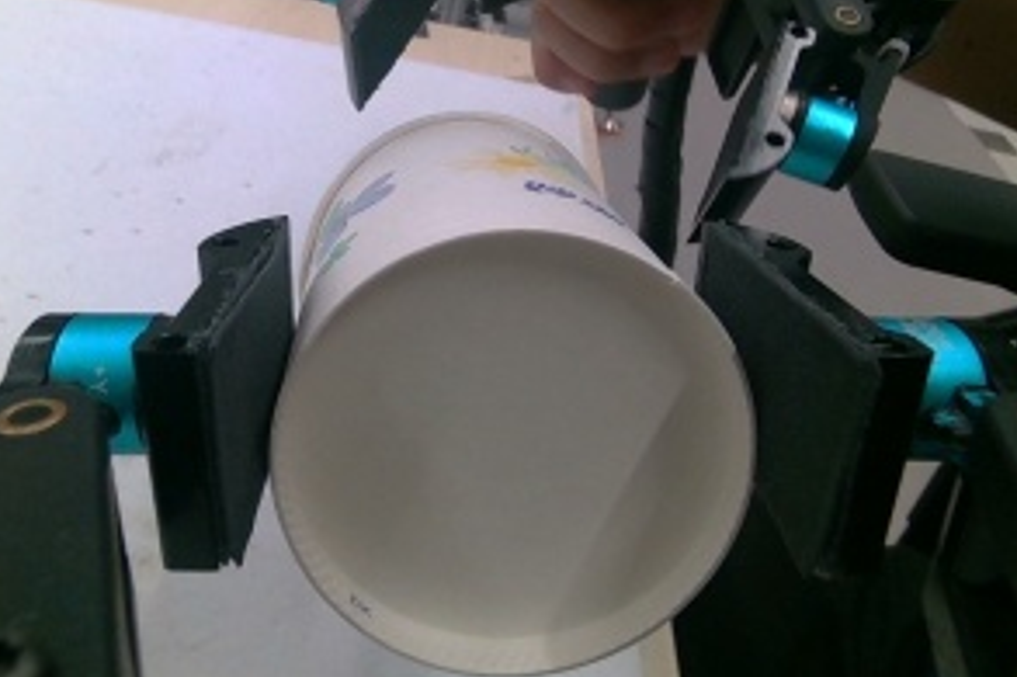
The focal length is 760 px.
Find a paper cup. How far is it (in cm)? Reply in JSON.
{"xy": [515, 425], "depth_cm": 8.2}
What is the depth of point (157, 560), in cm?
21.6
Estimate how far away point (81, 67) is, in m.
0.42
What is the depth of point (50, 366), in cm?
7.9
